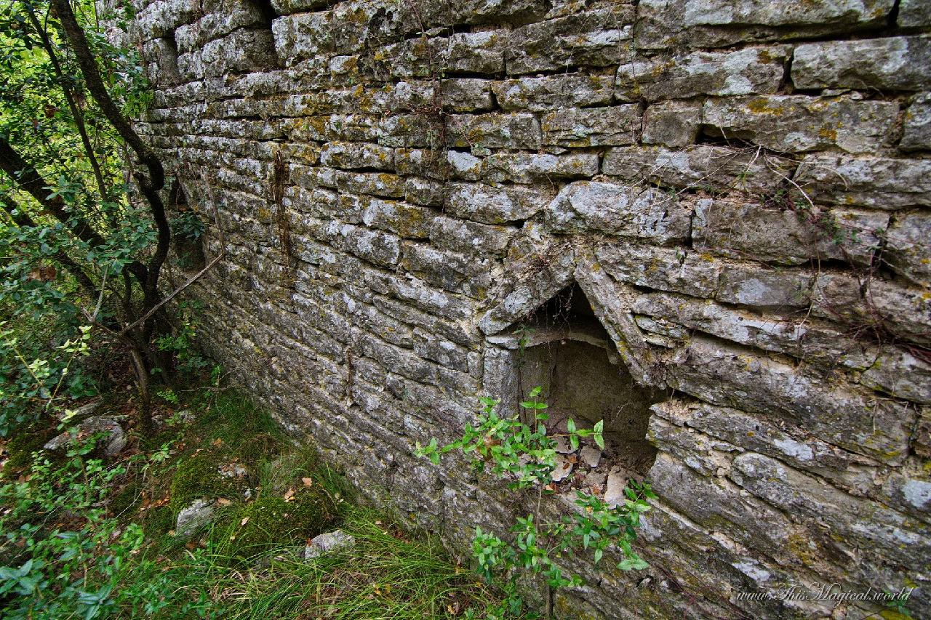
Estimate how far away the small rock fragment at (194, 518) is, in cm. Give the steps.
Endpoints: (175, 532), (213, 505)
Physical size ≈ 32.6 cm
Apparent size = √((213 − 175)² + (532 − 505)²) = 47 px
Focal length ≈ 460 px
Distance = focal length × physical size / apparent size = 460 × 32.6 / 47 = 319.1 cm
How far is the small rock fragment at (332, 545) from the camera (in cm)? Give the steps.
Endpoints: (304, 551), (354, 538)
Physical size ≈ 33.1 cm
Apparent size = √((354 − 304)² + (551 − 538)²) = 52 px
Distance = focal length × physical size / apparent size = 460 × 33.1 / 52 = 292.8 cm
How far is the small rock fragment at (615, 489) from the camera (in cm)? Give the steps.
Endpoints: (618, 466), (612, 507)
Physical size ≈ 19.9 cm
Apparent size = √((618 − 612)² + (507 − 466)²) = 41 px
Distance = focal length × physical size / apparent size = 460 × 19.9 / 41 = 223.3 cm
